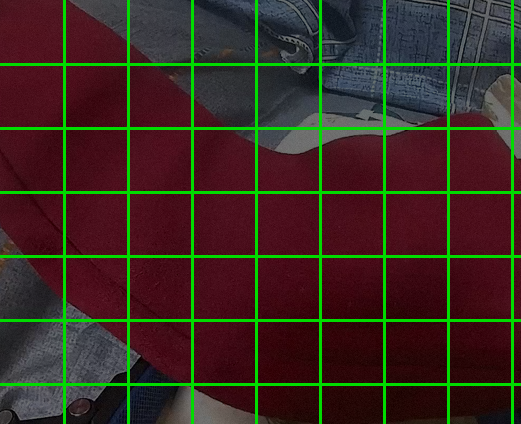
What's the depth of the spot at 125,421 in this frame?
2.6 inches.
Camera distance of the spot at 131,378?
3.1 inches.
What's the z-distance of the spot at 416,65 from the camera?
8.5 inches.
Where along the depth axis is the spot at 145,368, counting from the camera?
3.3 inches.
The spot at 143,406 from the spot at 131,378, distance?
0.3 inches.
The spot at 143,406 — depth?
3.0 inches.
